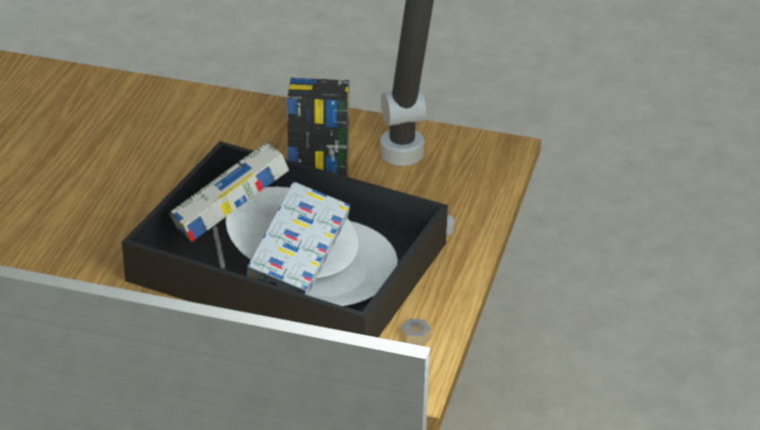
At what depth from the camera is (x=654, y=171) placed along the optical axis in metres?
4.039

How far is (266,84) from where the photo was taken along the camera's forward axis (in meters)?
4.319

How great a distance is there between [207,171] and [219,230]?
0.105 m

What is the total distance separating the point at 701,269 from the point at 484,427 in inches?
27.84

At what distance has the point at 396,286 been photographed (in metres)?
2.529

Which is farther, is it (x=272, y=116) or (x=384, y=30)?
(x=384, y=30)

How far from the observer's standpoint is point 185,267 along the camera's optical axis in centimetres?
253.8

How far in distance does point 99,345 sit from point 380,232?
59.7 centimetres

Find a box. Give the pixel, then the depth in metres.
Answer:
(228, 191), 2.610 metres

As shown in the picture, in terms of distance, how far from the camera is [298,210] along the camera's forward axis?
2.570m

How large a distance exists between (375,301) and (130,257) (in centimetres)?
38.7

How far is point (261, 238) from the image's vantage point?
263.5cm

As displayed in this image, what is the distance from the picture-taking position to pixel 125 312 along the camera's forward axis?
7.295 feet

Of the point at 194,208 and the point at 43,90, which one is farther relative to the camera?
the point at 43,90

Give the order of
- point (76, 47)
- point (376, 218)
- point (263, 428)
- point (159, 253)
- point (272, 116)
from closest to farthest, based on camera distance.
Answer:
point (263, 428) → point (159, 253) → point (376, 218) → point (272, 116) → point (76, 47)

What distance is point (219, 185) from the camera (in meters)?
2.624

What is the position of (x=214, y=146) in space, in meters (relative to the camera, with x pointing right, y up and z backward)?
(-0.266, 0.110, -2.775)

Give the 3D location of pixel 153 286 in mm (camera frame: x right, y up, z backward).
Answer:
(-339, -107, -2590)
